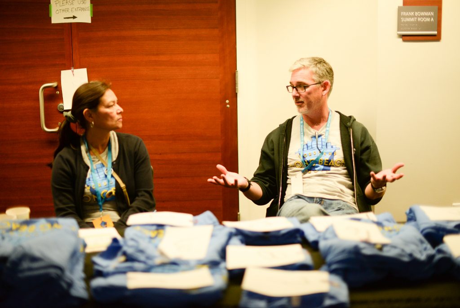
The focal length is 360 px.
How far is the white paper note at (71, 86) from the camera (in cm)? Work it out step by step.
Endpoints: (70, 69), (70, 109)
Actual span ≈ 29.8 cm
Apparent span = 109 - 69 = 40 px
Distance from the camera = focal length · actual span / apparent span = 360 · 29.8 / 40 = 268.2 cm
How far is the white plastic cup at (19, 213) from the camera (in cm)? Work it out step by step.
Endpoints: (5, 212), (30, 212)
Actual span ≈ 10.8 cm
Apparent span = 30 - 5 = 25 px
Distance from the camera = focal length · actual span / apparent span = 360 · 10.8 / 25 = 155.5 cm
